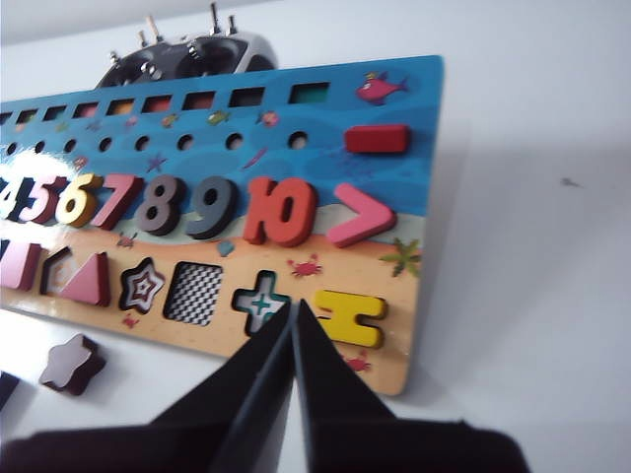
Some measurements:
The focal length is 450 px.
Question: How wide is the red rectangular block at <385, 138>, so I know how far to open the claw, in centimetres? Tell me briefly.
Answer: The width of the red rectangular block at <385, 138> is 1.4 cm.

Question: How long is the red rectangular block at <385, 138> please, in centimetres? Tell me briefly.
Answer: Tip to tip, the red rectangular block at <385, 138> measures about 3.3 cm.

